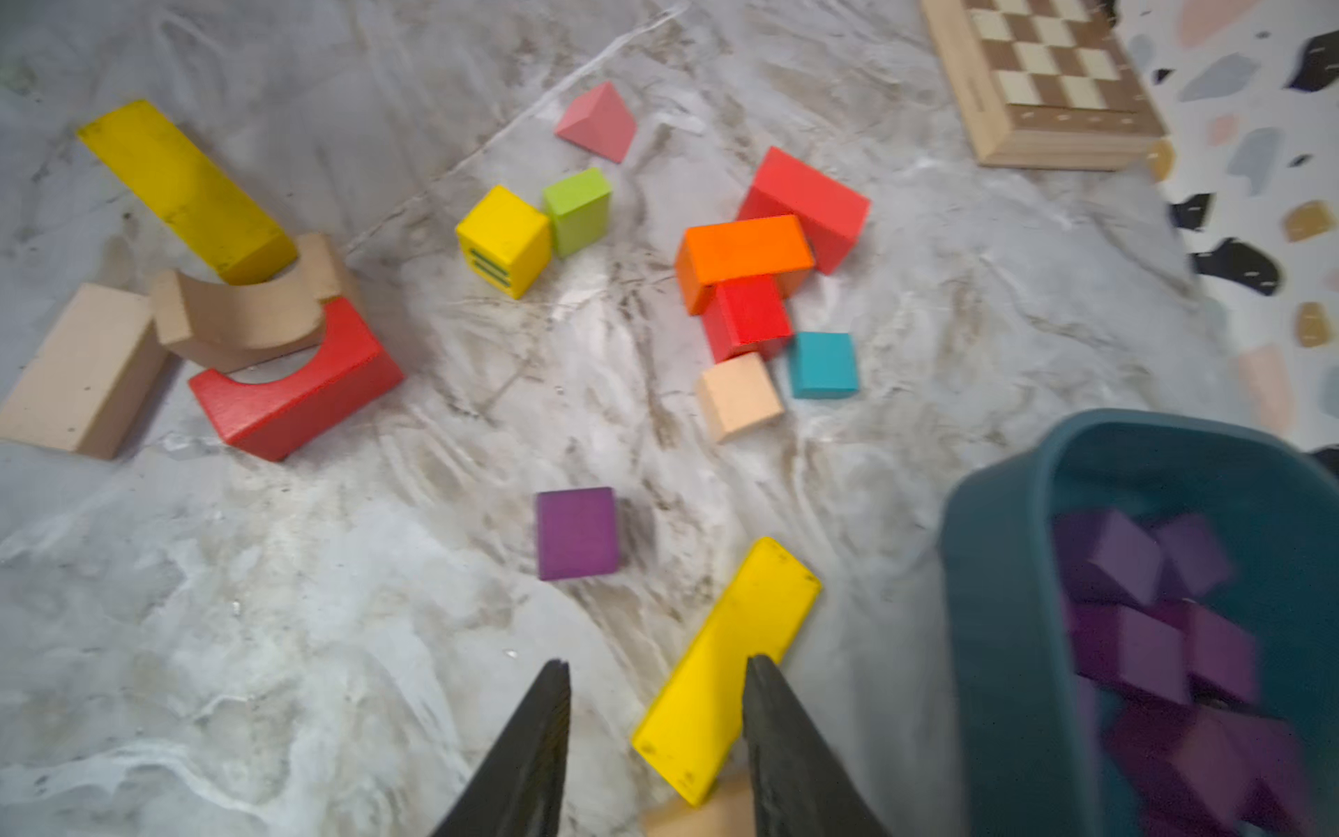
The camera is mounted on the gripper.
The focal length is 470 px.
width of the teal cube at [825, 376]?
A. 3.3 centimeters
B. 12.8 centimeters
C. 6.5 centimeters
A. 3.3 centimeters
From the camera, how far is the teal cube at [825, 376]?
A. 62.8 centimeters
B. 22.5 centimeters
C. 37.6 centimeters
B. 22.5 centimeters
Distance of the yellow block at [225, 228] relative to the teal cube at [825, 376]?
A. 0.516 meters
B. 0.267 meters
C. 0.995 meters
B. 0.267 meters
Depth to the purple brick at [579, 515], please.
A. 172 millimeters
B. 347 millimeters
A. 172 millimeters
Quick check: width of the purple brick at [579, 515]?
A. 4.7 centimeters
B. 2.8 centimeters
B. 2.8 centimeters
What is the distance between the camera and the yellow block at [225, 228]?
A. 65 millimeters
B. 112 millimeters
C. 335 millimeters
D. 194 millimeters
D. 194 millimeters
